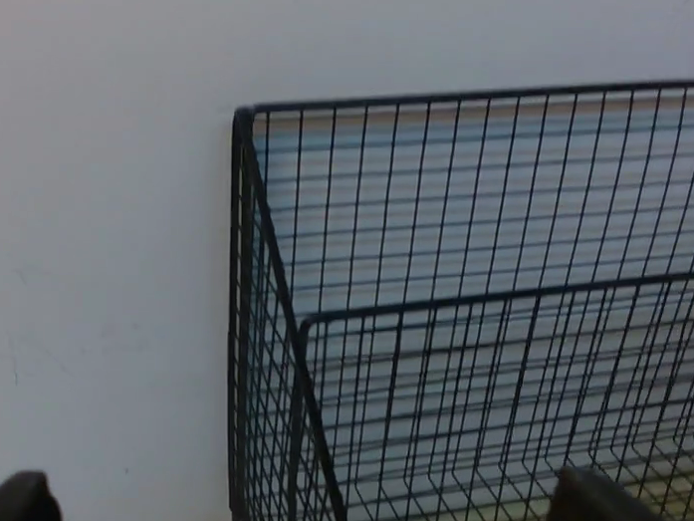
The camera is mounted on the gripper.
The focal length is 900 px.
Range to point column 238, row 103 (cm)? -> 34.0
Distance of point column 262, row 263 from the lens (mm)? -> 335
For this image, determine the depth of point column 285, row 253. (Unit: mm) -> 381
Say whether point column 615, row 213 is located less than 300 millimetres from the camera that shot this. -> no
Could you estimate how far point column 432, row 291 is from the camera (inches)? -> 16.4
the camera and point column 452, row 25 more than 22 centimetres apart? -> yes
